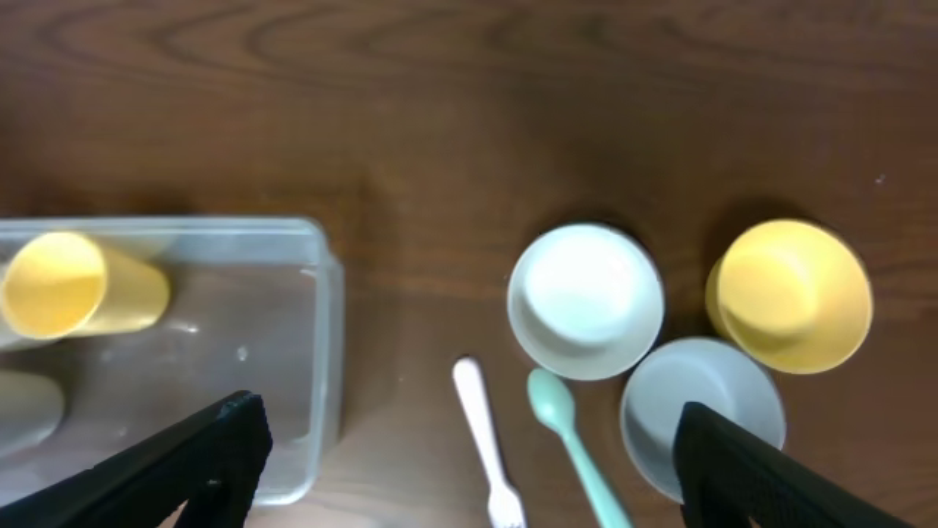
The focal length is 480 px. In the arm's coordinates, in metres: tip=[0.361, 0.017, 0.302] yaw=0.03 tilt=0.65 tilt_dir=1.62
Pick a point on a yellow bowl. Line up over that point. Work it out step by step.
Yellow bowl: pixel (789, 294)
Spot straight below the gripper: (471, 385)
Error right in the image ≈ 0.274 m
Error up in the image ≈ 0.077 m
Image right, in the arm's axes = (cos(yaw), sin(yaw)) = (cos(0.03), sin(0.03)) = (1.000, 0.030)
Image up, in the arm's axes = (-sin(yaw), cos(yaw)) = (-0.030, 1.000)
Move = error right · image right + error up · image up = 0.274 · (1.000, 0.030) + 0.077 · (-0.030, 1.000) = (0.272, 0.085) m
New position = tip + move = (0.361, 0.017) + (0.272, 0.085) = (0.633, 0.102) m
Distance to move = √(0.272² + 0.085²) = 0.285 m
Already lined up (within 0.02 m)? 0.285 ≥ 0.02, so no
